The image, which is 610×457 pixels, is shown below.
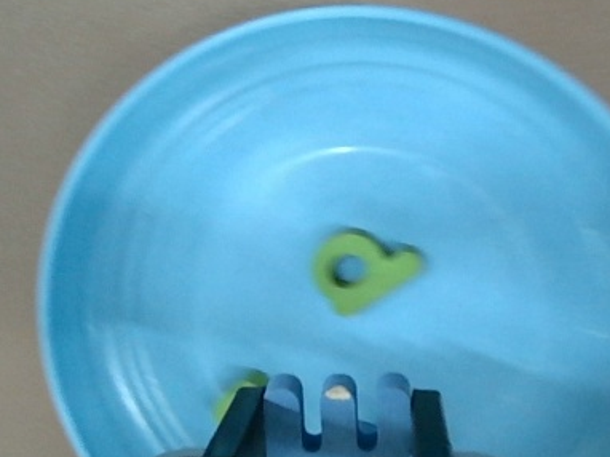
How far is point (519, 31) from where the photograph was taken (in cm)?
18.0

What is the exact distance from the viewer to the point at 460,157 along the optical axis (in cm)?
18.6

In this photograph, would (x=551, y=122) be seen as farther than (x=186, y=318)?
No

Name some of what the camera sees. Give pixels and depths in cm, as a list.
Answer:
- blue letter (331, 417): 14.8 cm
- green letter (363, 267): 20.0 cm

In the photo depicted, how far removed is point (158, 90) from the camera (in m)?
0.180

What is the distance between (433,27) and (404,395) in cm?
9.4

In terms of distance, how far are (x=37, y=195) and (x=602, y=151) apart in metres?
0.186

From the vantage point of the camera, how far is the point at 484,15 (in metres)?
0.181

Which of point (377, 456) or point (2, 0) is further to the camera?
point (2, 0)

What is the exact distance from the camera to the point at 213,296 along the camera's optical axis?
214 millimetres

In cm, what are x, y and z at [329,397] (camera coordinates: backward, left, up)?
(-14.8, -0.6, -4.0)

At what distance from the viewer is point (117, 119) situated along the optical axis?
18.3 cm

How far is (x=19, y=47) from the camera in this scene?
0.214 meters

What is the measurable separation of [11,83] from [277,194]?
3.86 inches

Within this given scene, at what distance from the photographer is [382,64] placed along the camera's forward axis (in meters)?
0.178

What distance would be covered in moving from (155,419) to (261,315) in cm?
5.4

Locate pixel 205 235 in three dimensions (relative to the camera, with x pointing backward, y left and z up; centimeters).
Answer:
(-21.0, 3.2, -0.2)

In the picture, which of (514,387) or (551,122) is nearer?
(551,122)
